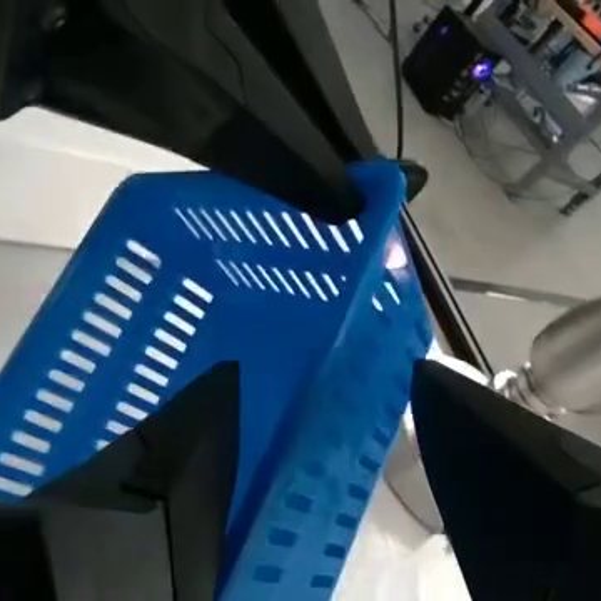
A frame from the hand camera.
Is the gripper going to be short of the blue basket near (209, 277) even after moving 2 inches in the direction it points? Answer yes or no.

Yes

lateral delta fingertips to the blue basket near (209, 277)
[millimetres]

36 millimetres left

